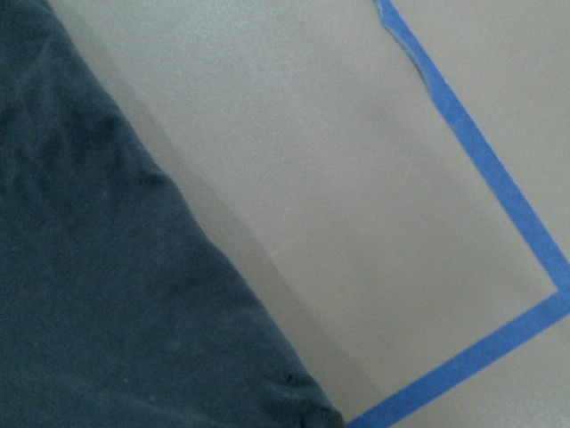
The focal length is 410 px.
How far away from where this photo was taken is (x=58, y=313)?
0.173 m

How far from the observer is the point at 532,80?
180 mm

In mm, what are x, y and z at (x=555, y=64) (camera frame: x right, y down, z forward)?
(118, -65, 180)

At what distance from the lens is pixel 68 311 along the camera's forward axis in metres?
0.173

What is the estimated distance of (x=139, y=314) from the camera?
171 millimetres

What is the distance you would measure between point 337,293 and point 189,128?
0.318 feet

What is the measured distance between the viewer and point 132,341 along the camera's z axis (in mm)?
170

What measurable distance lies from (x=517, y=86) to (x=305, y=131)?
0.309 ft

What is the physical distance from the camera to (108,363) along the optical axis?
0.170 meters

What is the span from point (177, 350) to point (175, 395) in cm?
1.7

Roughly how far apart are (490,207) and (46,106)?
19.6cm

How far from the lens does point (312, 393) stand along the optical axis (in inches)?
6.05

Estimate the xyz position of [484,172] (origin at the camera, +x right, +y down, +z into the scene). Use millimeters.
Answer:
(85, -17, 176)

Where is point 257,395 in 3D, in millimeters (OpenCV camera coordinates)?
(-11, 70, 158)

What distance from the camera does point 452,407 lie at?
16.6 cm

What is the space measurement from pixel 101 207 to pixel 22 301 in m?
0.052

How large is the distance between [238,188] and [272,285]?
0.045 metres

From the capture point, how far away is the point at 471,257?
0.172 metres
